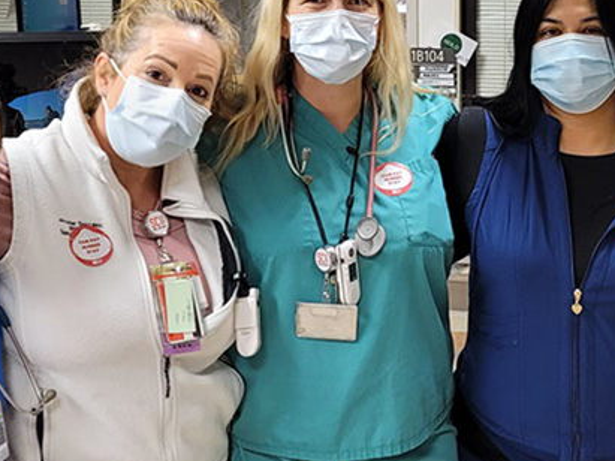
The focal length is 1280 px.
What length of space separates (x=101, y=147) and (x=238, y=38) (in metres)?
0.35

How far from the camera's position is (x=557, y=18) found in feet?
6.57

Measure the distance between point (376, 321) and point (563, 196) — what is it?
357 millimetres

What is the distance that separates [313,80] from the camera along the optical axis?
2118 mm

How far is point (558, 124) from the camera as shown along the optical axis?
2.07 metres

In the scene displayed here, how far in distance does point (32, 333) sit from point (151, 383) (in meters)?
0.18

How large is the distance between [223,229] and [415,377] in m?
0.37

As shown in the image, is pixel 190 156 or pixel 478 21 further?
pixel 478 21

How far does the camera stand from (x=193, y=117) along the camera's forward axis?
6.35 ft

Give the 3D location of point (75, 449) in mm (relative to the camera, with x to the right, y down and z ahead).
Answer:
(-327, 315, 1895)

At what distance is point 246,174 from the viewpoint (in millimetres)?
2082

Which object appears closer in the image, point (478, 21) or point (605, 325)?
point (605, 325)

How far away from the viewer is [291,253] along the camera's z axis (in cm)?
202

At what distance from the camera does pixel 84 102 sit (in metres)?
2.03

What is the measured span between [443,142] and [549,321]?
14.9 inches

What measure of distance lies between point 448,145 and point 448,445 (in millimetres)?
501

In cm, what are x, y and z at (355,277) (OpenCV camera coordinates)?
(8, 7, 200)

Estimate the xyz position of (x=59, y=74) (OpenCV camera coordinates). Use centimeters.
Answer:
(-79, -50, 432)

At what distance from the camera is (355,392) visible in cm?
197

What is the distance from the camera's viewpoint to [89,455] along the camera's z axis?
6.23 feet

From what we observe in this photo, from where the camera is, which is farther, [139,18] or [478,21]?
[478,21]
